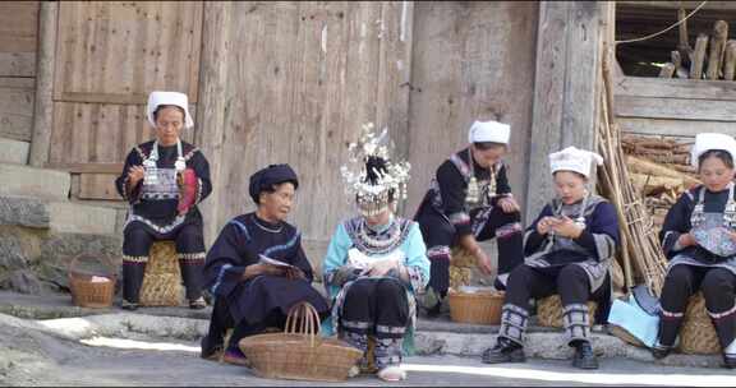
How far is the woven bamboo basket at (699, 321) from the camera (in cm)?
831.2
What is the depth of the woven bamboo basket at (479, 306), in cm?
879.7
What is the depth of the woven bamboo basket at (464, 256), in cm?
939.1
